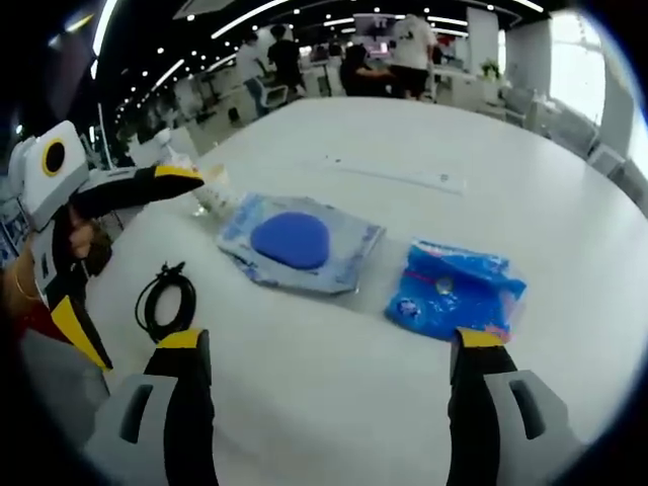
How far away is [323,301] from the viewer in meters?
0.21

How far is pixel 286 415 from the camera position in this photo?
5.37 inches

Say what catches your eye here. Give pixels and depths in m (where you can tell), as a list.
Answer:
- crinkled blue packet (456,294): 0.171 m
- small clear bottle (209,192)
- long thin white strip (395,174): 0.335 m
- white table (333,405): 0.140 m
- coiled black cable (167,305)

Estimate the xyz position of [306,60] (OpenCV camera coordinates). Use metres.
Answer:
(-0.348, -2.817, 2.503)

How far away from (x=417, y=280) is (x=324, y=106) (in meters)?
0.77

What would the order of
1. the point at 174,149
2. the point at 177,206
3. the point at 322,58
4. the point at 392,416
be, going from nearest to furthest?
the point at 392,416 < the point at 177,206 < the point at 174,149 < the point at 322,58

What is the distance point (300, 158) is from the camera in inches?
16.78

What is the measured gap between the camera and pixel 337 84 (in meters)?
2.88

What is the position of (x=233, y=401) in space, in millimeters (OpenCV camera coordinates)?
(-90, 155, 146)

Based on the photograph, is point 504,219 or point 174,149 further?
point 174,149

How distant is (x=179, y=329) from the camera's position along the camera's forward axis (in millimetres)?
198

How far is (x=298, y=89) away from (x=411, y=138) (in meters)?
2.88

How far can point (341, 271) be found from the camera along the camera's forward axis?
0.21 m

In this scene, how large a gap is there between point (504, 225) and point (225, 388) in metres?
0.40

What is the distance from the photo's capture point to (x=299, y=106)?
0.79 meters

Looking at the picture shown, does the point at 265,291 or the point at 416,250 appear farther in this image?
the point at 265,291

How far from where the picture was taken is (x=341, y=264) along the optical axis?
8.77 inches

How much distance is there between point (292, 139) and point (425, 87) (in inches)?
90.87
